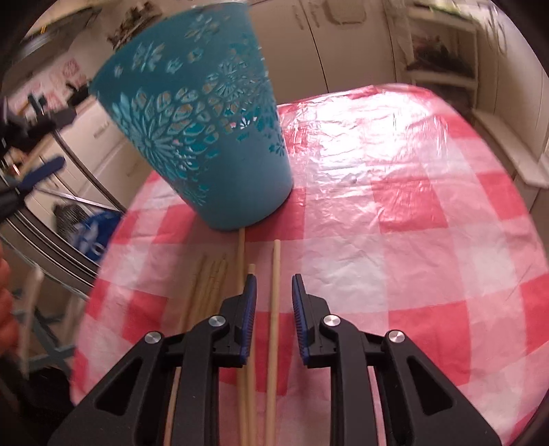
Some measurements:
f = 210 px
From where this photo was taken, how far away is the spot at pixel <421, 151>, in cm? About 16.4 cm from the camera.
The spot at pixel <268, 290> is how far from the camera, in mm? Maybe 143 mm.
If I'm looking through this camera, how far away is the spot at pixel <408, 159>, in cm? Around 16.5 cm.
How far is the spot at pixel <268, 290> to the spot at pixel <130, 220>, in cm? Roughly 24.4 cm in a straight line.
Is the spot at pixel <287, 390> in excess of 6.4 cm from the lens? yep
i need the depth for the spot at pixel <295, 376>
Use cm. Roughly 10.3 cm from the viewpoint.
